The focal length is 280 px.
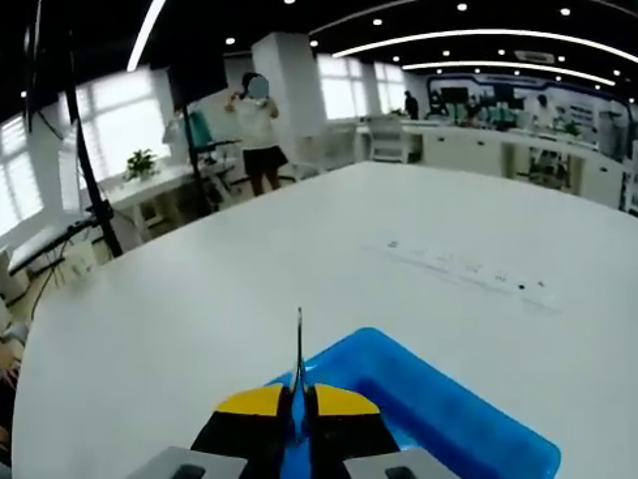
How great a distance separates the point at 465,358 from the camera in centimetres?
20.0

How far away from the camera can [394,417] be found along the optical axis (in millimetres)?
161

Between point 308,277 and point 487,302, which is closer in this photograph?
point 487,302

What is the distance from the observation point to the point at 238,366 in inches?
8.98

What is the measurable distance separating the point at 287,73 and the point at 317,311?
4.091 m

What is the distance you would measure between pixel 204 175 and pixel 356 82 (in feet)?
14.866

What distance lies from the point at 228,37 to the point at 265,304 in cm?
446.8

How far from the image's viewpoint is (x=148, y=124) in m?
3.360

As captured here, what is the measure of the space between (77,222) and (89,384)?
0.449m

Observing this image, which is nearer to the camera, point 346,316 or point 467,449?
point 467,449

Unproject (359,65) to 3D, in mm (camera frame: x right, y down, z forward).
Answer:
(929, -3691, 5006)

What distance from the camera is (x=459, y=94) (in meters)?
4.097

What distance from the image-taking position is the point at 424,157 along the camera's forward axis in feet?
7.933

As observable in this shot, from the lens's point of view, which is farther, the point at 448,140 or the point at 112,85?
the point at 112,85

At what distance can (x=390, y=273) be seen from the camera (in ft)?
1.106

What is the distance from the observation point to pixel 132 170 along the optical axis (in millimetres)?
2396

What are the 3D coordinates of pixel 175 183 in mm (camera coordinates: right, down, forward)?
(-1017, -415, 1760)

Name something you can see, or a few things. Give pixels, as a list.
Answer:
- tweezers (299, 347)
